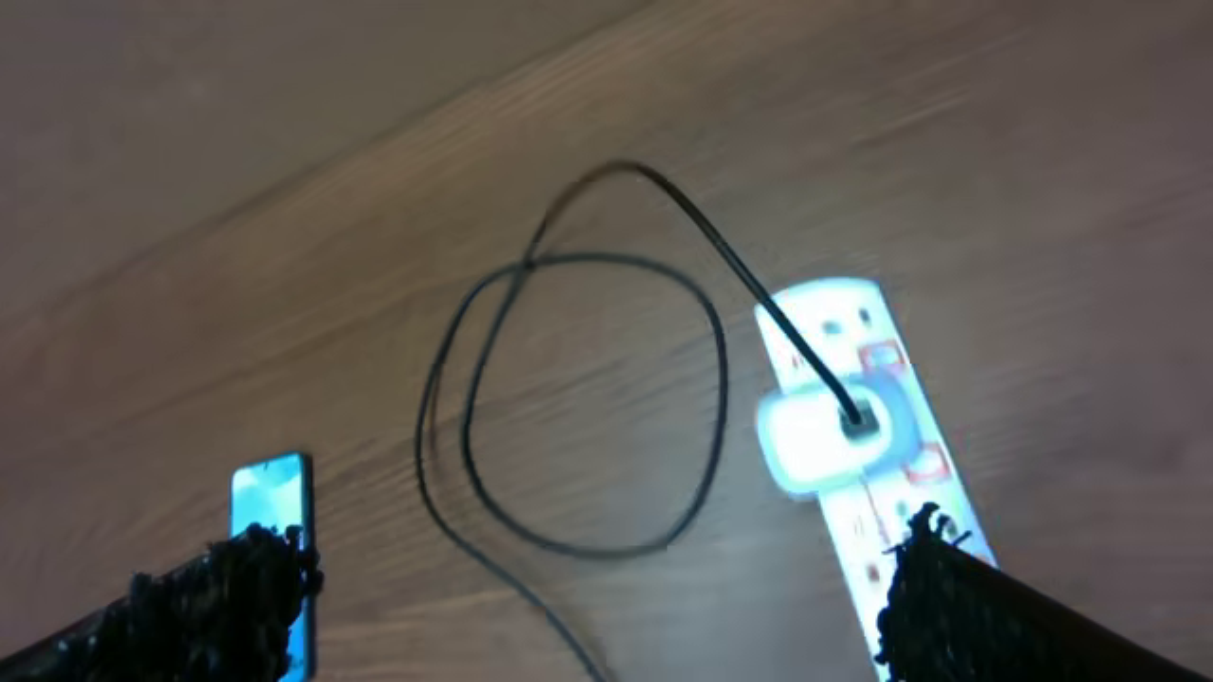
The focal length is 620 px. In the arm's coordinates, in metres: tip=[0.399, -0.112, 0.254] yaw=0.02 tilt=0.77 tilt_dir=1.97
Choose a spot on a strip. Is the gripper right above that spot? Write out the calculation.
Strip: at (857, 538)
Where the gripper would land: (768, 527)
Gap right in the image ≈ 0.044 m
Gap up in the image ≈ -0.004 m
Image right, in the arm's axes = (cos(yaw), sin(yaw)) = (cos(0.02), sin(0.02)) = (1.000, 0.020)
Image up, in the arm's axes = (-sin(yaw), cos(yaw)) = (-0.020, 1.000)
Move = gap right × image right + gap up × image up = 0.044 × (1.000, 0.020) + (-0.004) × (-0.020, 1.000) = (0.044, -0.003) m
Goal = tip + move = (0.399, -0.112) + (0.044, -0.003) = (0.443, -0.115) m
Distance to move = √(0.044² + (-0.003)²) = 0.044 m
Lined up (within 0.02 m)? 0.044 ≥ 0.02, so no
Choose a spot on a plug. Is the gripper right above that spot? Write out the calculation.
Plug: at (817, 434)
Where the gripper would land: (768, 527)
Gap right in the image ≈ 0.030 m
Gap up in the image ≈ 0.042 m
Image right, in the arm's axes = (cos(yaw), sin(yaw)) = (cos(0.02), sin(0.02)) = (1.000, 0.020)
Image up, in the arm's axes = (-sin(yaw), cos(yaw)) = (-0.020, 1.000)
Move = gap right × image right + gap up × image up = 0.030 × (1.000, 0.020) + 0.042 × (-0.020, 1.000) = (0.029, 0.043) m
Goal = tip + move = (0.399, -0.112) + (0.029, 0.043) = (0.428, -0.069) m
Distance to move = √(0.029² + 0.043²) = 0.052 m
Lined up (within 0.02 m)? 0.052 ≥ 0.02, so no
